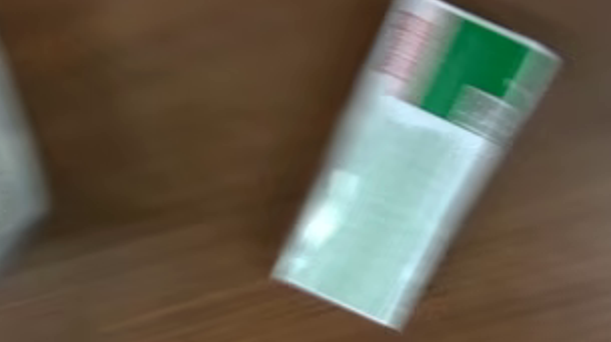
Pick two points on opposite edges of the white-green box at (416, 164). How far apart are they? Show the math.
Real size ≈ 11.7 cm
Endpoints: (352, 309), (482, 19)
Size in the image = sqrt((482 - 352)^2 + (309 - 19)^2) = 318 px
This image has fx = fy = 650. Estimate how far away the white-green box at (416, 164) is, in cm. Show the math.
Distance from the camera = focal length * real size / size in the image = 650 * 11.7 / 318 = 23.9 cm
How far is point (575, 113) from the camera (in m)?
0.250
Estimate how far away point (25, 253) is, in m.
0.297
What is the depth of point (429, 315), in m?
0.283
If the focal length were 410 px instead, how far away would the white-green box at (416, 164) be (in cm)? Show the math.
Distance from the camera = focal length * real size / size in the image = 410 * 11.7 / 318 = 15.1 cm
